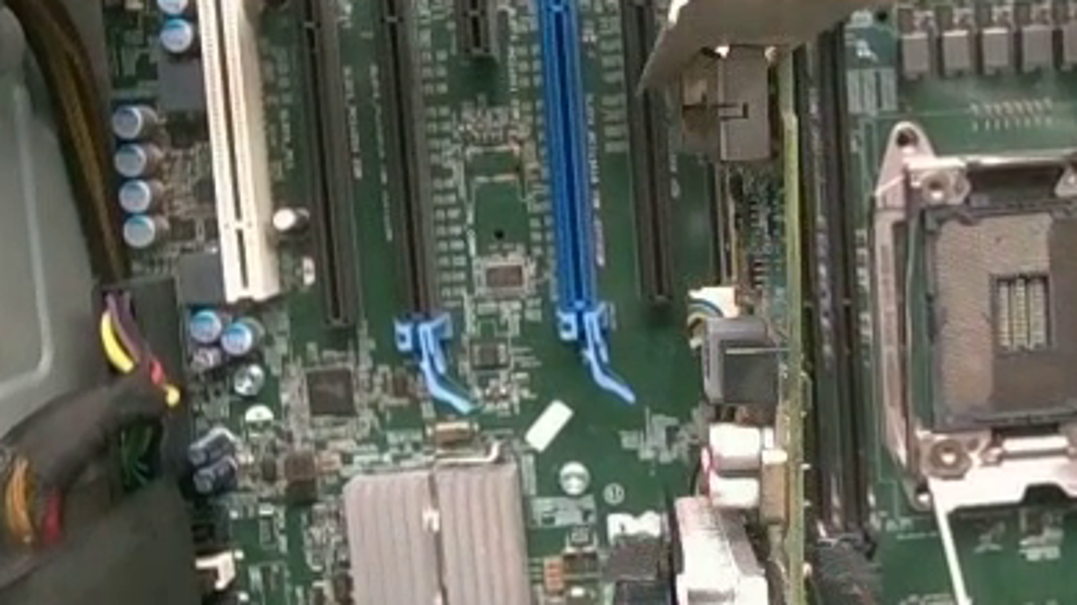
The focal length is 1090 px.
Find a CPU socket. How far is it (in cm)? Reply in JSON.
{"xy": [1003, 255], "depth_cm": 28.5}
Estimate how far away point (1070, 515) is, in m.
0.294
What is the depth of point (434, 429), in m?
0.281
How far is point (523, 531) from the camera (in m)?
0.286
